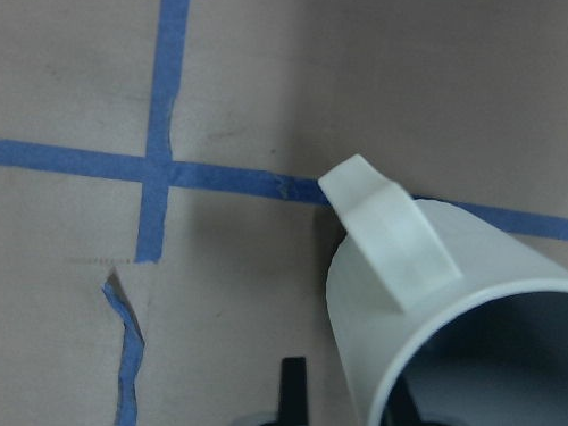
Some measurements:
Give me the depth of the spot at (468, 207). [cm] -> 22.0
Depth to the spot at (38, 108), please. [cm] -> 19.2
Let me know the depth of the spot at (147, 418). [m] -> 0.230
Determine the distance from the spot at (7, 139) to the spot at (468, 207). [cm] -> 18.2
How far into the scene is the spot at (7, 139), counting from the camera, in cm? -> 19.4
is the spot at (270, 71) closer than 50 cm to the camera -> yes
